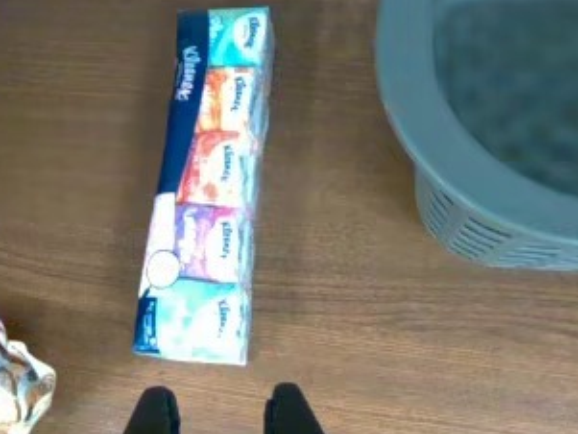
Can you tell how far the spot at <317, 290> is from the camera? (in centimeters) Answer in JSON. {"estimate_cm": 47.8}
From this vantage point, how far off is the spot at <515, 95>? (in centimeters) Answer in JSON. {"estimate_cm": 47.5}
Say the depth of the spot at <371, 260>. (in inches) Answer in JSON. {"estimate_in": 19.0}
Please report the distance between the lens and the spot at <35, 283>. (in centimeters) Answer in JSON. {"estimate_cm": 49.8}
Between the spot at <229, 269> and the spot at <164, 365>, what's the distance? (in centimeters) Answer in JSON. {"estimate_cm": 10.3}
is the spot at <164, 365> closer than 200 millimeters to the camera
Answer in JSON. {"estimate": false}
